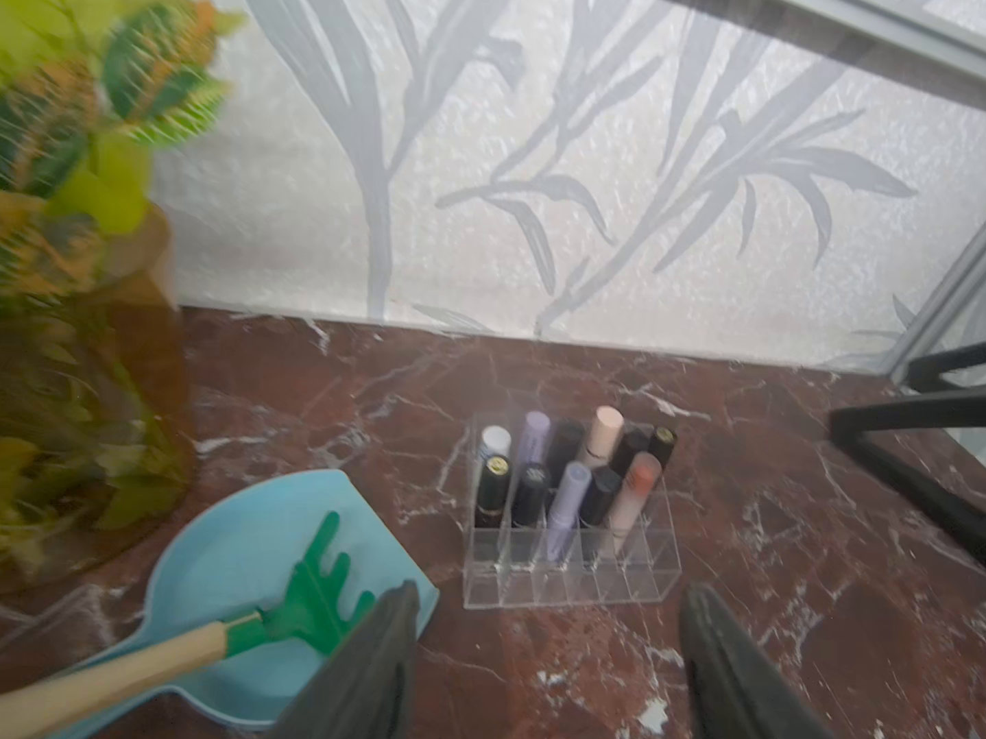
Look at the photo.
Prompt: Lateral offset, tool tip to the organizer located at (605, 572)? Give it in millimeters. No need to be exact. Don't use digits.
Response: Right by forty-four millimetres.

